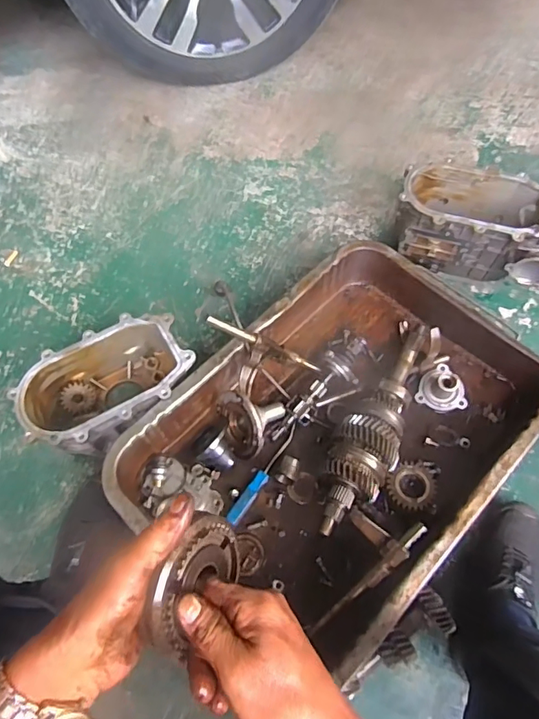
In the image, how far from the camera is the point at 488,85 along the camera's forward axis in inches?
47.68

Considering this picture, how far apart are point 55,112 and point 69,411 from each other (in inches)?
33.34

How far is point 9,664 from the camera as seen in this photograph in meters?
0.291

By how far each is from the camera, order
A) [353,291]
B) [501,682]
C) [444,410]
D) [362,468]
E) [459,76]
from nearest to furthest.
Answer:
[501,682]
[362,468]
[444,410]
[353,291]
[459,76]

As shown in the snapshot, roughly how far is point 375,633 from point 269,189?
87.5 cm

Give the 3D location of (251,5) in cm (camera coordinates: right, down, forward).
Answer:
(-4.3, -81.2, 109.5)

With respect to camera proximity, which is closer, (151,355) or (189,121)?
(151,355)

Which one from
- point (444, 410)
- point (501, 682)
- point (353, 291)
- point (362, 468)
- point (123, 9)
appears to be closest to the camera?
point (501, 682)

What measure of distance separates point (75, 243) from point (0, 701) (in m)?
0.902

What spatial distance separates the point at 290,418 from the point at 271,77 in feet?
3.075

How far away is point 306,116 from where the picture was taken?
1201mm

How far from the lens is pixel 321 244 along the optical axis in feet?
3.382

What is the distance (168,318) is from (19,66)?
100.6cm

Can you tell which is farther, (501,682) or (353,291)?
(353,291)

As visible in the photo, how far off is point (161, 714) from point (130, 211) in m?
0.911

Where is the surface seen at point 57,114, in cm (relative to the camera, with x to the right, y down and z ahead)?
(-54.3, -63.0, 122.2)

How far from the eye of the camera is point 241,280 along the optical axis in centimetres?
98.0

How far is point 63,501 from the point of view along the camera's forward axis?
2.618 feet

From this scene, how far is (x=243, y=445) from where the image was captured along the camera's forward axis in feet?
2.642

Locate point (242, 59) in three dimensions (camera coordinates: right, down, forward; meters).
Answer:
(-0.067, -0.742, 1.186)

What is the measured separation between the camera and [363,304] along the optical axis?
37.19 inches

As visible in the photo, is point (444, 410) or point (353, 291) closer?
point (444, 410)

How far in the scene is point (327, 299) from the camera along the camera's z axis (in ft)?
3.085
